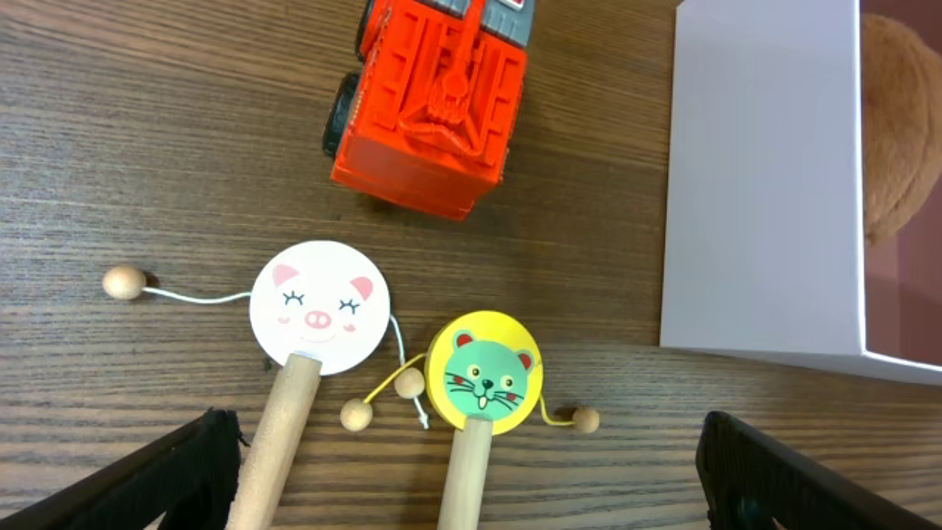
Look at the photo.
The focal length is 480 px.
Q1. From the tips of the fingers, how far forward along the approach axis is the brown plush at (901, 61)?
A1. around 5.2 inches

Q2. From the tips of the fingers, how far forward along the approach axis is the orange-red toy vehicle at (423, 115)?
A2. around 2.6 inches

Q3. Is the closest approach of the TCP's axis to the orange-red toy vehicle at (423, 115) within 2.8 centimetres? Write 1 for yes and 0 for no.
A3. 0

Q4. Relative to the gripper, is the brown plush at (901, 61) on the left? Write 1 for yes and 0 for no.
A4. 0

